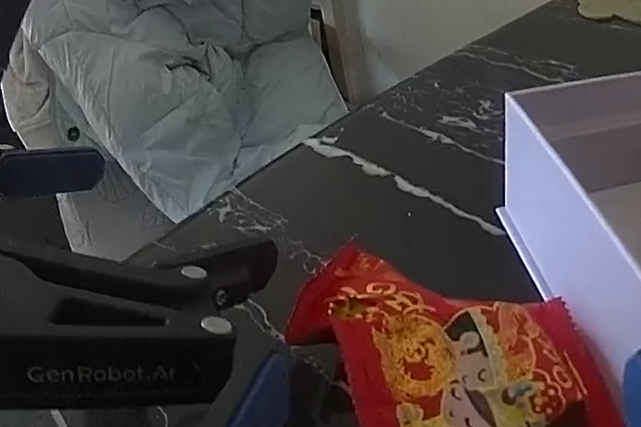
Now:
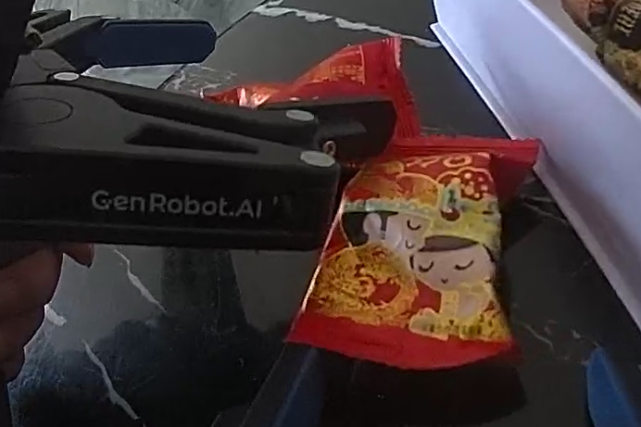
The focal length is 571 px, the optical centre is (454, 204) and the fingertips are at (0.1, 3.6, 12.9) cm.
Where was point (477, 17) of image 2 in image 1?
[551, 220]
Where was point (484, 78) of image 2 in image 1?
[550, 282]
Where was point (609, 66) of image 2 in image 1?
out of view
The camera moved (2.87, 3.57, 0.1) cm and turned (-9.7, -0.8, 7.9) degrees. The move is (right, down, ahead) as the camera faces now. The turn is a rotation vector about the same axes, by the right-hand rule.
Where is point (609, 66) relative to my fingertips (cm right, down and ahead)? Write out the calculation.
Same point in image 1: out of view, so can't triangulate
Depth by eye ~ 16.7 cm
Right of the camera ~ 4.8 cm
Down from the camera ~ -4.2 cm
From the fingertips = (right, down, depth) - fingertips = (4.8, -4.2, 16.7) - (0.1, 3.6, 12.9) = (4.7, -7.8, 3.8) cm
Between the fingers? no
